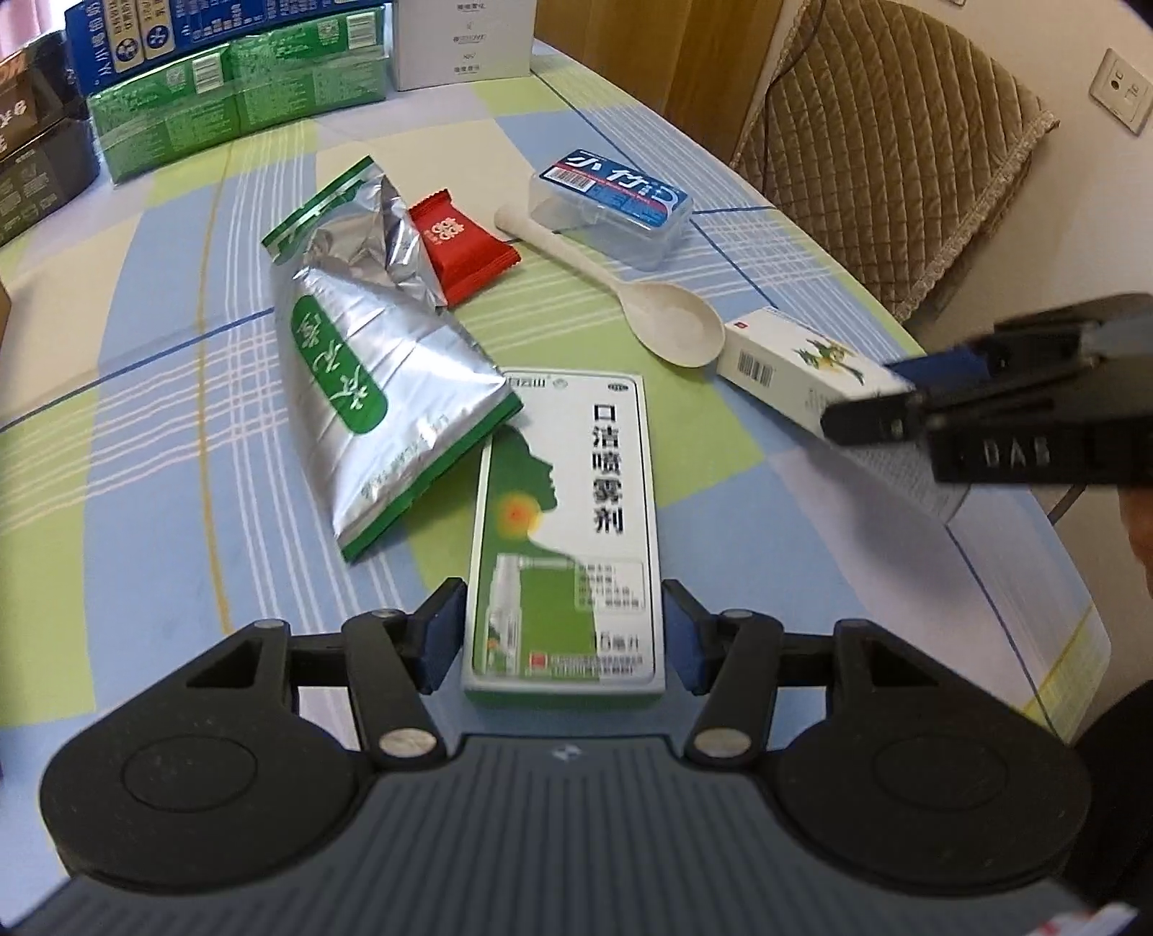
1. What horizontal direction, left or right, takes the cardboard box seen at (302,70) to the green packet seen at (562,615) in this picture?
(a) right
(b) left
(a) right
2. Is the green packet less than 9 cm wide from edge to edge?
(a) No
(b) Yes
(b) Yes
3. The silver-green foil pouch is fixed. To meet it, should the cardboard box seen at (302,70) go farther from the camera or closer to the camera? Select one of those two.
(a) farther
(b) closer
(b) closer
4. Benchmarked against the green packet, is the cardboard box seen at (302,70) farther or closer from the viewer's standpoint?
(a) farther
(b) closer
(a) farther
5. If the cardboard box seen at (302,70) were slid to the green packet, which way would it move in the image, down or up?
(a) up
(b) down
(b) down
6. Would you say the red candy is closer to the viewer than the green packet, or farther from the viewer?
(a) farther
(b) closer
(a) farther
